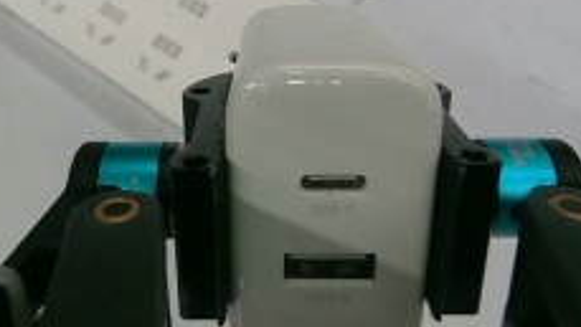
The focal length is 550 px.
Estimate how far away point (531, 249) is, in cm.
6.8
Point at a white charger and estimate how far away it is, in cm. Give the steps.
Location: (333, 102)
Endpoints: (232, 188), (432, 188)
Span in the image = 432 - 232 = 200 px
Physical span ≈ 3.0 cm
Distance from the camera = focal length · physical span / span in the image = 550 · 3.0 / 200 = 8.2 cm
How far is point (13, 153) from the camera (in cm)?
33.4
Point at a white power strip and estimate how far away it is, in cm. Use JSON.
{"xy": [140, 1], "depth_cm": 29.6}
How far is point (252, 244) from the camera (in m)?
0.085
